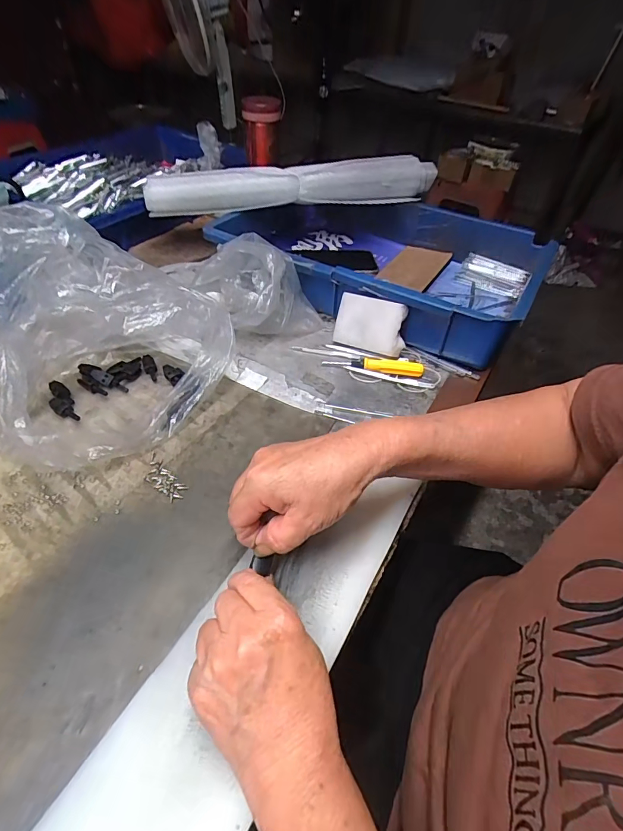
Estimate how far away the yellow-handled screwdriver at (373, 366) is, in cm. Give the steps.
Opposite edges: (322, 362), (423, 375)
Actual span parallel to the image plane ~ 12.1 cm
Apparent span = sqrt((423 - 322)**2 + (375 - 362)**2) = 102 px
Focal length ~ 420 px
Depth = focal length * actual span / apparent span = 420 * 12.1 / 102 = 49.8 cm
